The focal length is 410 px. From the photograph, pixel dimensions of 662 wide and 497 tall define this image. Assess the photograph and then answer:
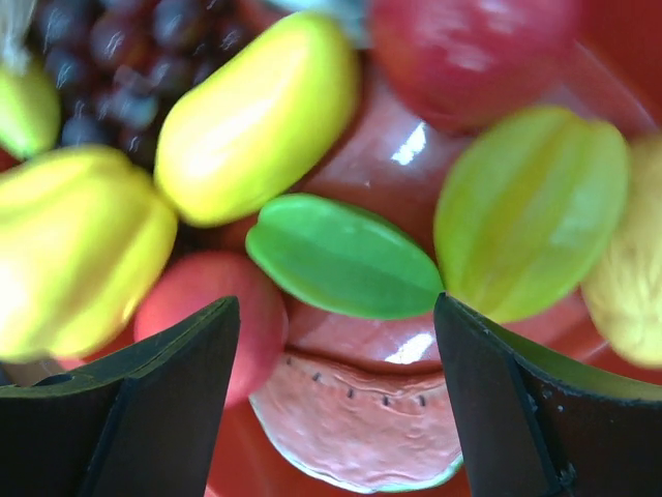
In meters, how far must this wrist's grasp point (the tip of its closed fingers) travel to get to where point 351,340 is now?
0.100

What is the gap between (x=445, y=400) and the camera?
0.220 metres

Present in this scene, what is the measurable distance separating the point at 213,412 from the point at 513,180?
13.1 centimetres

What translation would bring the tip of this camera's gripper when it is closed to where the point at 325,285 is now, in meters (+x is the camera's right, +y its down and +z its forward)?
(-0.005, -0.004, 0.036)

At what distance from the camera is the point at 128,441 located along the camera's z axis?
7.2 cm

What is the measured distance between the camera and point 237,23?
0.193 metres

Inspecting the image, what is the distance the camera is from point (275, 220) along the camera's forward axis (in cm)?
19.1

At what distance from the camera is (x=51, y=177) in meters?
0.164

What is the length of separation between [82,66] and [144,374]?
16.3 cm

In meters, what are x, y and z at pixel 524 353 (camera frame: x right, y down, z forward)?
(0.041, 0.022, 0.090)

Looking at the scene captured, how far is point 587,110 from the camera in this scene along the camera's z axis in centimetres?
18.2

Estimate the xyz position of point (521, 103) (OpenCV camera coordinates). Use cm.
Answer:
(6.7, -5.5, 14.7)

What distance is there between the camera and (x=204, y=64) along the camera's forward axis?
18.1cm

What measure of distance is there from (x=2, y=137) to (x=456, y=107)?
0.191 meters

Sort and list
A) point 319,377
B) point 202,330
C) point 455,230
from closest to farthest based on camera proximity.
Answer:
point 202,330
point 455,230
point 319,377

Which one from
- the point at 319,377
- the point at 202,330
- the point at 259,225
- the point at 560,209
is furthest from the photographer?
the point at 319,377

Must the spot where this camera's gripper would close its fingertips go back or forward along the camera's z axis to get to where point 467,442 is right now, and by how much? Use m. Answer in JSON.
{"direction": "back", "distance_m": 0.036}

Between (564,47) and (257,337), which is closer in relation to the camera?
(564,47)

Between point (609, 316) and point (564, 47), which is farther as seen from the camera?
point (609, 316)

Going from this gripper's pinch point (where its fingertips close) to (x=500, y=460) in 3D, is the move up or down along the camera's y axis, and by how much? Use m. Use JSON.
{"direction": "down", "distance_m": 0.028}

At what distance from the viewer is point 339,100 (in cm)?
16.8

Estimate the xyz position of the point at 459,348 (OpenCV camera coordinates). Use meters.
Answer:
(0.035, 0.027, 0.119)

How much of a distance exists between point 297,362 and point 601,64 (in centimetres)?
21.5

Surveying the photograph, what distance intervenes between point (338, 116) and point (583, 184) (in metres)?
0.099

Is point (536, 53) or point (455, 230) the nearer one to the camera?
point (536, 53)

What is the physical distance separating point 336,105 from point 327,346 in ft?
0.466

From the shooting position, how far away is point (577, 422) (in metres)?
0.060
